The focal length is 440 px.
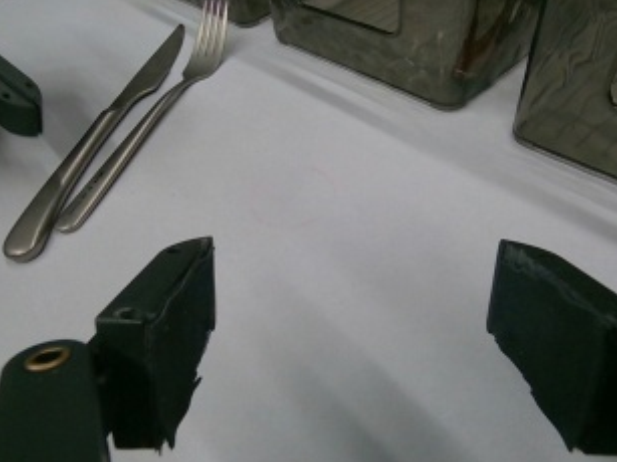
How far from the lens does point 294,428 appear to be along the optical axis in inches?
5.24

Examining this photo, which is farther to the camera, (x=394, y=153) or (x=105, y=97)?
(x=105, y=97)

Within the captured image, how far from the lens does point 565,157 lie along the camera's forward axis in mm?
188

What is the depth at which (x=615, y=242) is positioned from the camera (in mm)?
159

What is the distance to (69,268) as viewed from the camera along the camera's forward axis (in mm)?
191

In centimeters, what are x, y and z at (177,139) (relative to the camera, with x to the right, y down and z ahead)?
(-7.3, -5.1, 24.3)

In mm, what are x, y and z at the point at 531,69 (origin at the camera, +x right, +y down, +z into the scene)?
(92, -66, 179)

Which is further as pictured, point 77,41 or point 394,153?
point 77,41

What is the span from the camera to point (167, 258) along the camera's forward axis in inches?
3.41

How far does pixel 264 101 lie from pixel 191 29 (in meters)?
0.13

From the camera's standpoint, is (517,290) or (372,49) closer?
(517,290)

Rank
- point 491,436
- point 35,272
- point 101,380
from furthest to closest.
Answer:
point 35,272 > point 491,436 > point 101,380

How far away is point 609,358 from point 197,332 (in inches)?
2.74

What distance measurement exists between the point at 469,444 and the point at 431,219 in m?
0.09

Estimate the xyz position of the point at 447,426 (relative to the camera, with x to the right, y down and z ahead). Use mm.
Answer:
(41, 57, 127)

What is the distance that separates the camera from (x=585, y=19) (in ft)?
0.50

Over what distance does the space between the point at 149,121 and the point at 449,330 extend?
0.20 metres

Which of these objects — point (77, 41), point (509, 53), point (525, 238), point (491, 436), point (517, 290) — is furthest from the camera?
point (77, 41)

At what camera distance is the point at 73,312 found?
0.574 feet

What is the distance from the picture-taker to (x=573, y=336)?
7.1 cm

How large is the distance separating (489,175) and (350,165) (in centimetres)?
6.2

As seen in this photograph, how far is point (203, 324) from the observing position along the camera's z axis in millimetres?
88

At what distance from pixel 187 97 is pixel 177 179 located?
0.08 m
